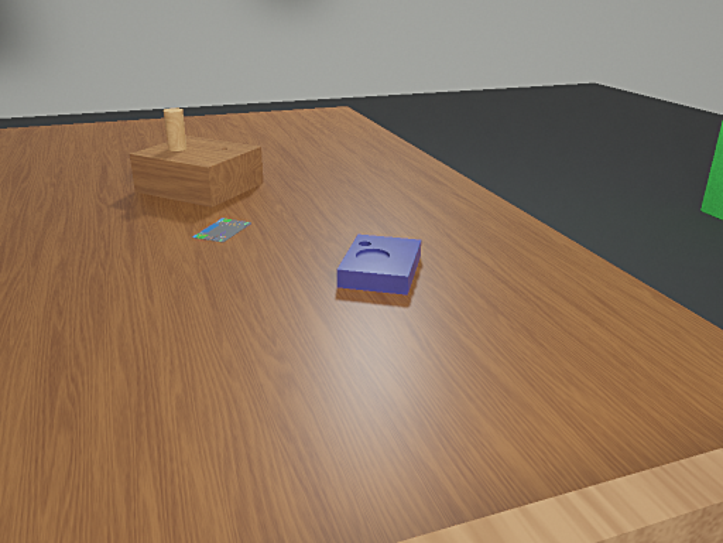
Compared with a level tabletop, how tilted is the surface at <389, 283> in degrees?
90
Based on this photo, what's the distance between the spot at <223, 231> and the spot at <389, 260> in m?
0.296
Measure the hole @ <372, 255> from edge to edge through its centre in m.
0.046
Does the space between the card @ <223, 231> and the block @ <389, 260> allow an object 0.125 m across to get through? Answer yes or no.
yes
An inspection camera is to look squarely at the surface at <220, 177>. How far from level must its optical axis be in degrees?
0
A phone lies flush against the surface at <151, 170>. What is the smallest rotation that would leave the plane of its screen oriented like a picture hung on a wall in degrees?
0
